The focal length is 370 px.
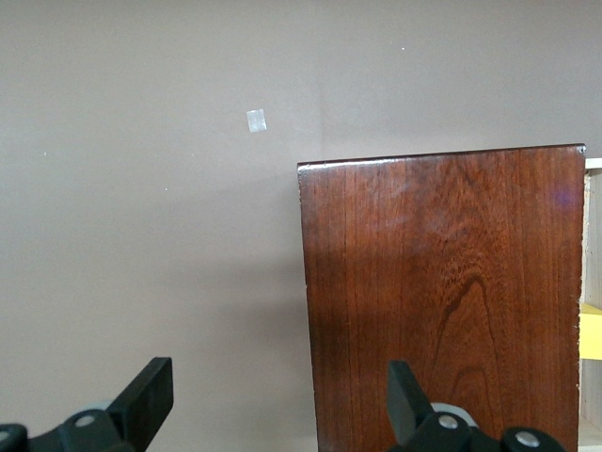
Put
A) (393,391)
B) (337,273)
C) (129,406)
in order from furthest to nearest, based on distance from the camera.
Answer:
(337,273) > (393,391) > (129,406)

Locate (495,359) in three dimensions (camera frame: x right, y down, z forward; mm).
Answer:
(183, 123, 345)

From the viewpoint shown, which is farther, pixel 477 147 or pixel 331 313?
pixel 477 147

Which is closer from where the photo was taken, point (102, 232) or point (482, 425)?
point (482, 425)

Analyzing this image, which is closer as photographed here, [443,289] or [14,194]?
[443,289]

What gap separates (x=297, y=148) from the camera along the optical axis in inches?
20.63

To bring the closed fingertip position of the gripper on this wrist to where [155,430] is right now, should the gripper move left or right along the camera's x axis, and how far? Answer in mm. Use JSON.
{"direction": "left", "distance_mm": 44}

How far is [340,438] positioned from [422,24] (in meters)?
0.53

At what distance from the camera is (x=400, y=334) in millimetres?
342

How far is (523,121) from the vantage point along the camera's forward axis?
51.6 centimetres

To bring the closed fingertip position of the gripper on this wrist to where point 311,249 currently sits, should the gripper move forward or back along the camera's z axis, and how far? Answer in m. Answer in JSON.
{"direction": "forward", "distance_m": 0.167}

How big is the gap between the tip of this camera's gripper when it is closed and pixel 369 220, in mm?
191

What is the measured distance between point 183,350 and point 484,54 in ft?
2.04

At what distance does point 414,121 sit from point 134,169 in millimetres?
409

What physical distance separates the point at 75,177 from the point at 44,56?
0.566 feet

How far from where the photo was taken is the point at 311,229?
0.33 meters

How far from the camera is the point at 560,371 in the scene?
346 millimetres

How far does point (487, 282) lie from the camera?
33.5 cm

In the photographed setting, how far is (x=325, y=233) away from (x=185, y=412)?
436mm

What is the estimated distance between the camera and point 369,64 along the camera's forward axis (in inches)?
20.00

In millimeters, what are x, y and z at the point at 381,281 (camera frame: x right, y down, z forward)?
(71, 47, 335)

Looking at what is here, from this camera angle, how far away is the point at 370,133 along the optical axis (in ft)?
1.71

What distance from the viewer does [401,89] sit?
0.51m

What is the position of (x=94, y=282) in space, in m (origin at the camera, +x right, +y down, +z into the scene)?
(-0.320, 0.079, 0.553)

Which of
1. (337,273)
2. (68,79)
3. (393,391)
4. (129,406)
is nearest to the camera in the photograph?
(129,406)

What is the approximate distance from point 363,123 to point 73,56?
42.1 cm

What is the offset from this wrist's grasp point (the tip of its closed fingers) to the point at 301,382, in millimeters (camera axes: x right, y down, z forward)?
(6, 177, 406)
